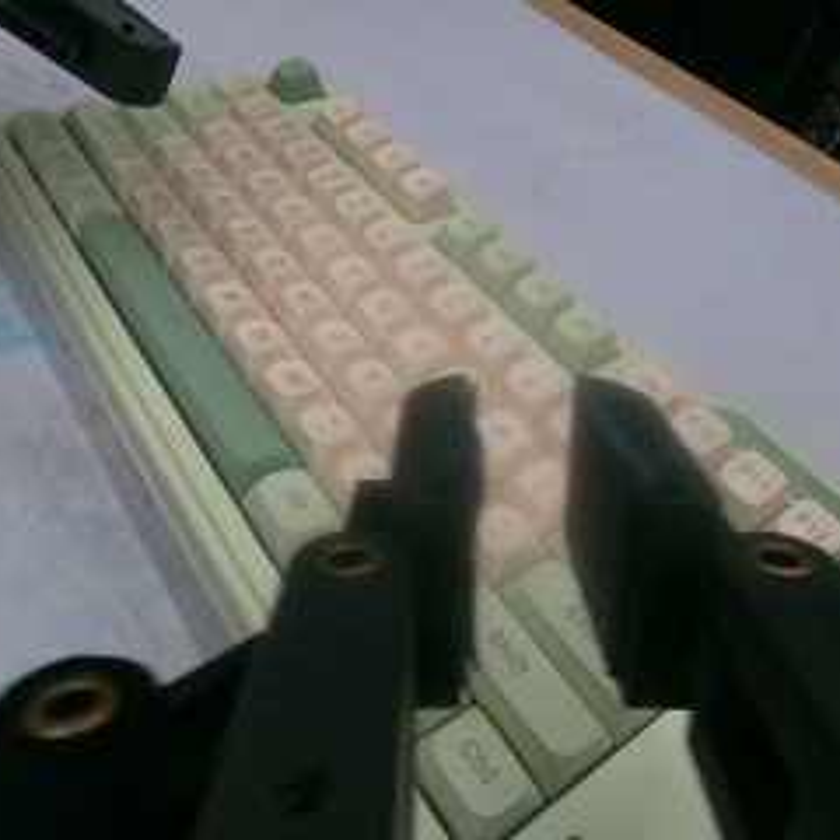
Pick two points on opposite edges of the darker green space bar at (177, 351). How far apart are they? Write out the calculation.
Real size ≈ 1.7 cm
Opposite edges: (155, 366), (208, 332)
Size in the image = √((208 - 155)² + (366 - 332)²) = 63 px
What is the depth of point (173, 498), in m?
0.185
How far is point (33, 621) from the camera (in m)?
0.173
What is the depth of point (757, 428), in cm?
21.9
